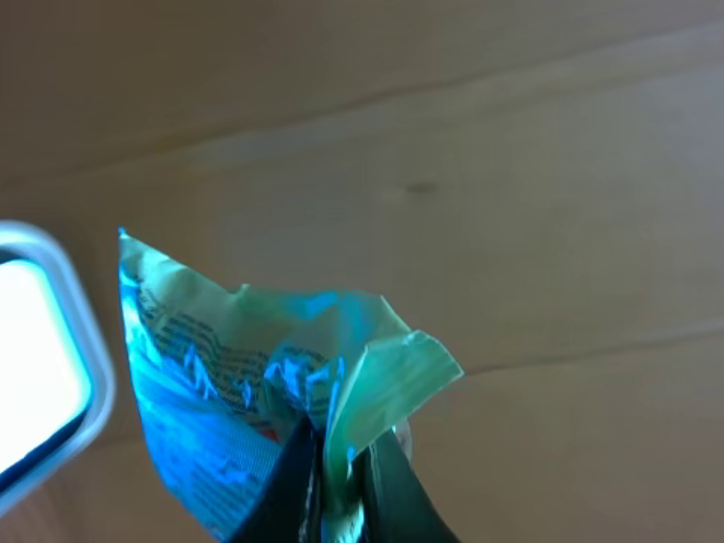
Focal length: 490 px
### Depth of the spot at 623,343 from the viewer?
25.5 centimetres

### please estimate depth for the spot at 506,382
26.3 centimetres

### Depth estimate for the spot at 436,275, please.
25.1 centimetres

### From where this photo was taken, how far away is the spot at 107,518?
29.1 centimetres

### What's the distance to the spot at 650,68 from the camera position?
22.4 centimetres

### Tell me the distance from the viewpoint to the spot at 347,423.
8.6 centimetres

